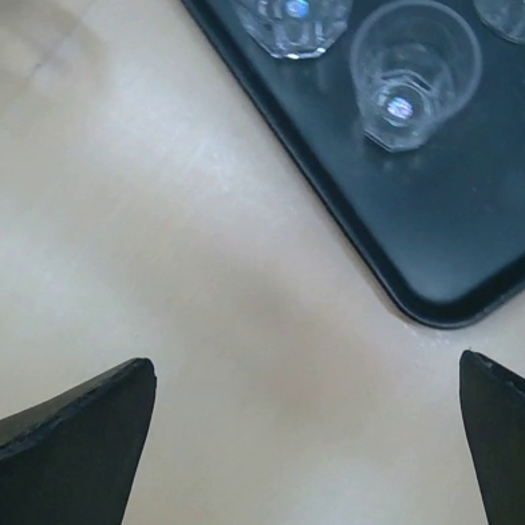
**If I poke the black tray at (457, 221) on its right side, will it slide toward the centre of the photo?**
Yes

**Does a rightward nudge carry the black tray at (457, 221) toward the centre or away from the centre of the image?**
Away from the centre

